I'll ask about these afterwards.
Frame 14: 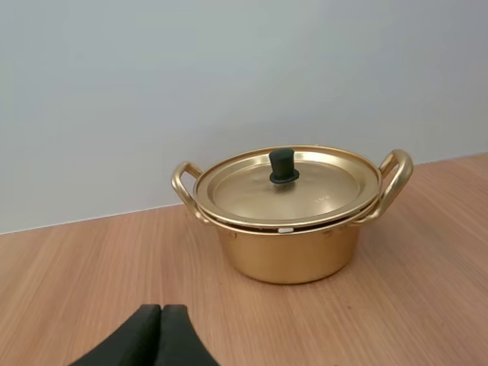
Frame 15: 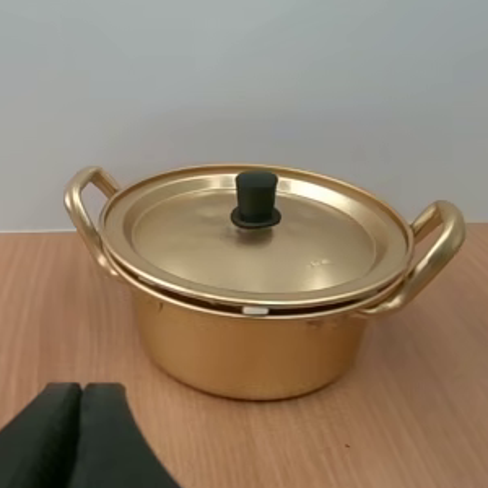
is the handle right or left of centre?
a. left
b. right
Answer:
a. left
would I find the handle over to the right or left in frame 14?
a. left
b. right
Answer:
b. right
